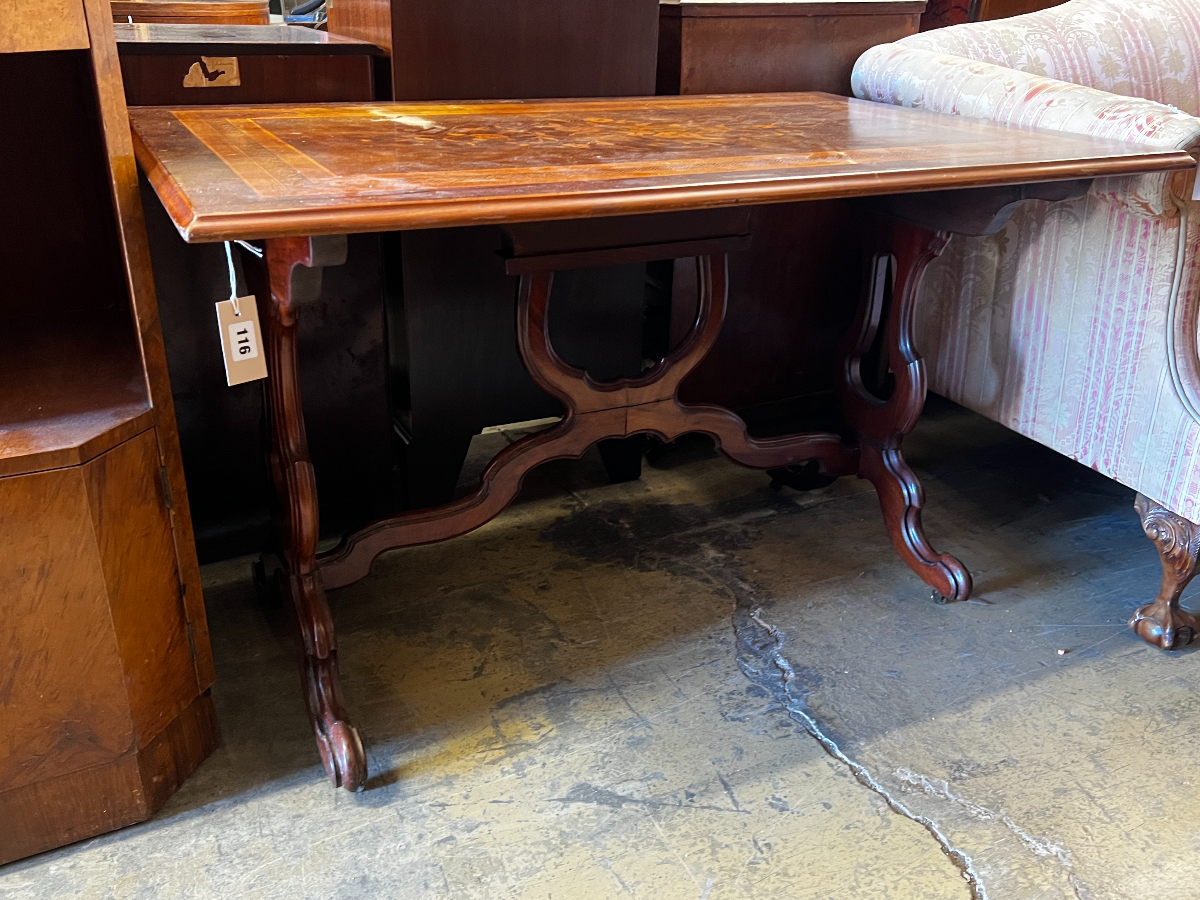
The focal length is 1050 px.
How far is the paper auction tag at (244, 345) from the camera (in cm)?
137.9
